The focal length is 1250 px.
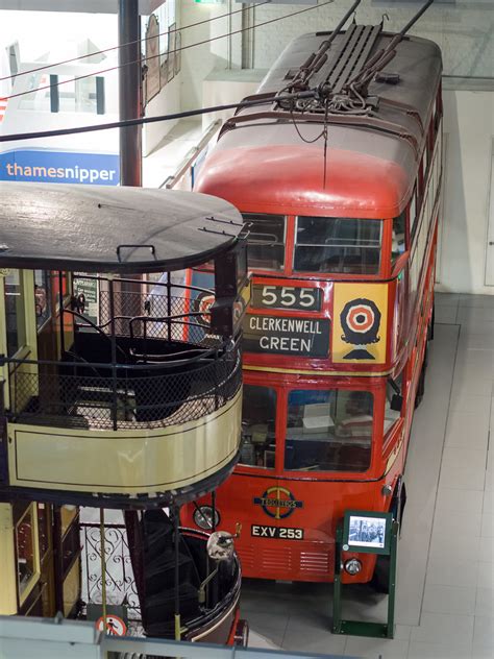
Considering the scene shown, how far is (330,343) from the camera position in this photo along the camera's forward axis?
10461mm

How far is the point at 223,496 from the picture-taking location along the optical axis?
36.4 ft

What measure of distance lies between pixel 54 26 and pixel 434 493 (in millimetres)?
8170

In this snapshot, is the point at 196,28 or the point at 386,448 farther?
the point at 196,28

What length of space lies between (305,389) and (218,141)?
8.97 feet

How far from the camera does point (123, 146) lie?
12.3 m

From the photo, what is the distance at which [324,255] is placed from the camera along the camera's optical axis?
1034 cm

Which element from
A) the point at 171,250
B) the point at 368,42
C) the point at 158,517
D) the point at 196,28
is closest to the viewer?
the point at 171,250

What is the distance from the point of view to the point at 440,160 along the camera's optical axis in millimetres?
16797

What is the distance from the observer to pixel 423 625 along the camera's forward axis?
436 inches

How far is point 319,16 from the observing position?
1980cm

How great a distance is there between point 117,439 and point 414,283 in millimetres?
5575

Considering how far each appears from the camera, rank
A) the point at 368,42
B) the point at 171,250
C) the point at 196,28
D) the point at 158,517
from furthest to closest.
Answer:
the point at 196,28
the point at 368,42
the point at 158,517
the point at 171,250

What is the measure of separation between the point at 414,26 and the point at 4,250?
13630mm

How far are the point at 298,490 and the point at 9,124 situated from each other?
6930mm

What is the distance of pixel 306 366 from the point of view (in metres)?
10.5

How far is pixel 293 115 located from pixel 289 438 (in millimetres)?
3069

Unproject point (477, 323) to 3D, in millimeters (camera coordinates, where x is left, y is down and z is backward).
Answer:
(-3407, -85, -18516)

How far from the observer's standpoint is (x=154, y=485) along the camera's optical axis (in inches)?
304

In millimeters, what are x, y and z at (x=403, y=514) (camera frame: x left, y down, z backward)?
(-1627, 1919, -13016)

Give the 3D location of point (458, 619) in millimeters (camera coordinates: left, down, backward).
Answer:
(-1870, 2572, -11117)

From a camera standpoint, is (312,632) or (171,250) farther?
(312,632)

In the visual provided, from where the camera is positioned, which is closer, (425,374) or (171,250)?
(171,250)
